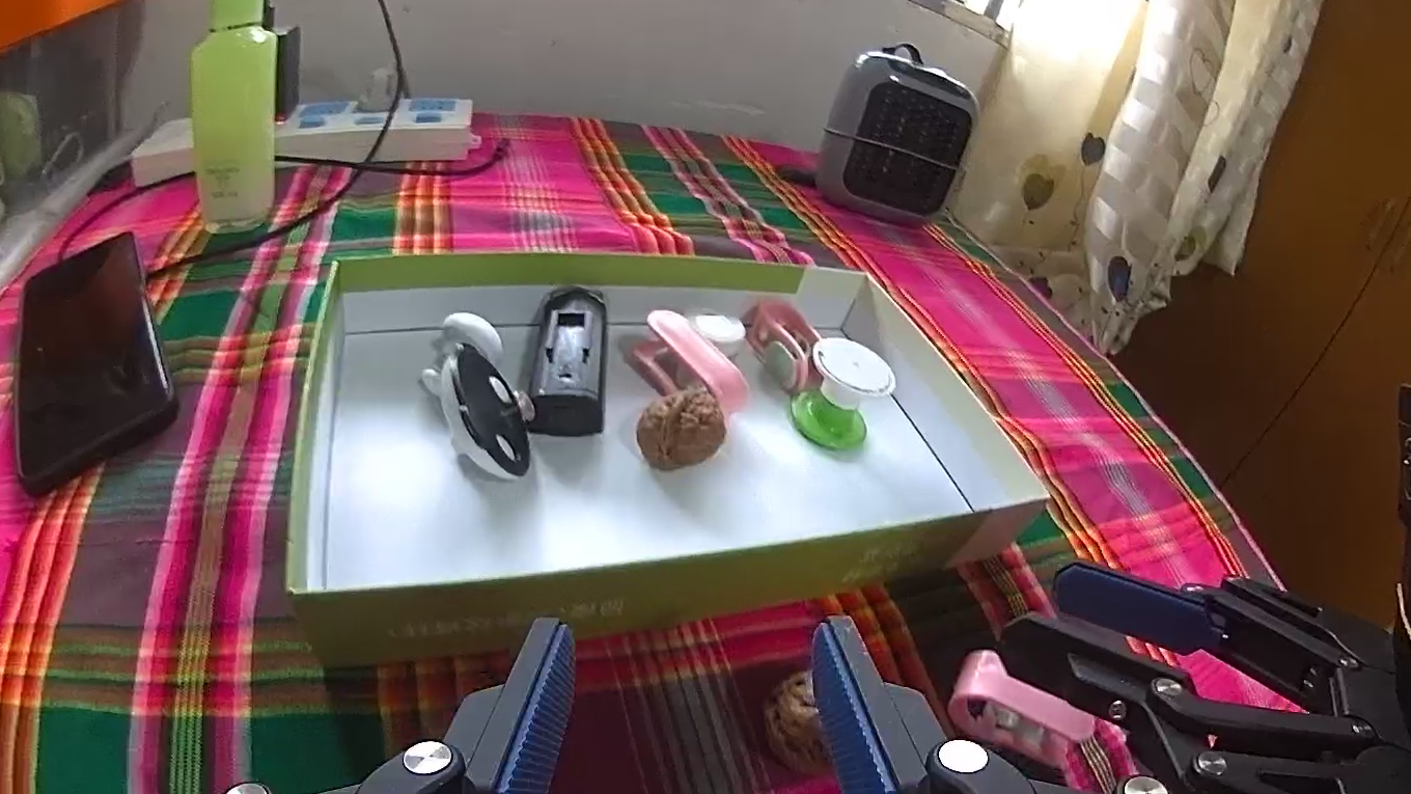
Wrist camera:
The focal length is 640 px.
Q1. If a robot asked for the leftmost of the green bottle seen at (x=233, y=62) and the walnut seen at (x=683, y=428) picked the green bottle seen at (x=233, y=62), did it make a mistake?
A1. No.

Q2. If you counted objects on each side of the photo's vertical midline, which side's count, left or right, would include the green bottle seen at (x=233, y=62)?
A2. Left.

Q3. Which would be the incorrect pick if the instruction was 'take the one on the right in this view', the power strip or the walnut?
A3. The power strip.

